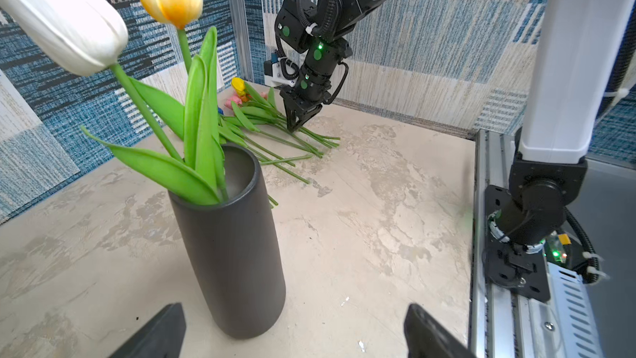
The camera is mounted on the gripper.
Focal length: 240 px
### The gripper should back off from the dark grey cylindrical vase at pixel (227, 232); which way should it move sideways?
Right

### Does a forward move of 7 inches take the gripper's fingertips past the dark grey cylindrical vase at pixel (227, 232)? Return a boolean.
True

